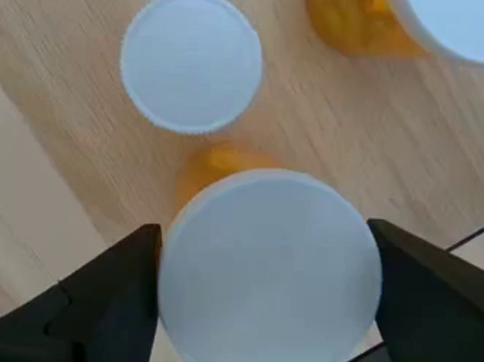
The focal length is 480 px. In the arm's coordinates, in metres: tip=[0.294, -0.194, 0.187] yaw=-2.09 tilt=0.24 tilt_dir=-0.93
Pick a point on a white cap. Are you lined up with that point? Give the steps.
White cap: at (191, 53)
Spot straight below the gripper: (263, 242)
Gap right in the image ≈ -0.017 m
Gap up in the image ≈ 0.041 m
Image right, in the arm's axes = (cos(yaw), sin(yaw)) = (cos(-2.09), sin(-2.09)) = (-0.496, -0.868)
Image up, in the arm's axes = (-sin(yaw), cos(yaw)) = (0.868, -0.496)
Move = gap right × image right + gap up × image up = -0.017 × (-0.496, -0.868) + 0.041 × (0.868, -0.496) = (0.044, -0.006) m
New position = tip + move = (0.294, -0.194) + (0.044, -0.006) = (0.338, -0.200) m
Distance to move = √(0.044² + (-0.006)²) = 0.044 m
Lined up (within 0.02 m)? 0.044 ≥ 0.02, so no
